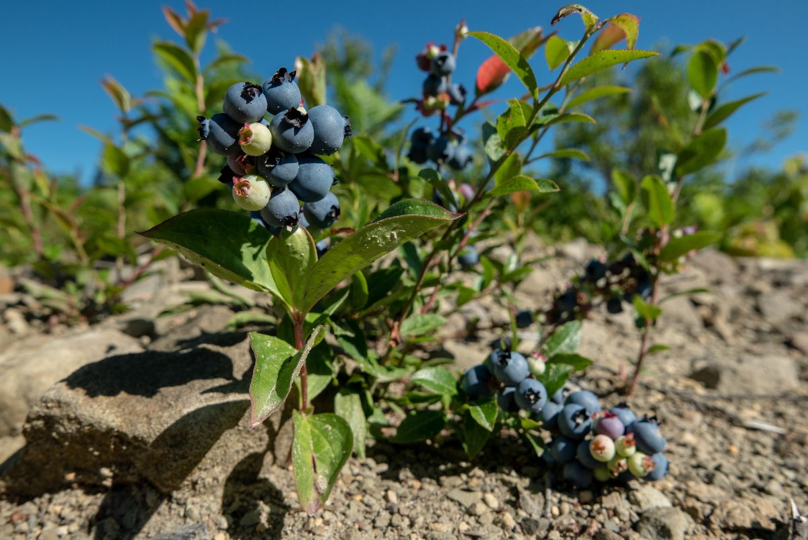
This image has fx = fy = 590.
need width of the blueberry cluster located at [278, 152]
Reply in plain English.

2.4 cm or so.

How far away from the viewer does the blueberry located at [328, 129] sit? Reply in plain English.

It's 10.1 cm away.

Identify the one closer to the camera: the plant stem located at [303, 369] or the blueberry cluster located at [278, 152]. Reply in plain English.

The blueberry cluster, I think.

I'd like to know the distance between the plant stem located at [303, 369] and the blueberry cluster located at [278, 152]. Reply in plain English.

I'd say 4.9 cm.

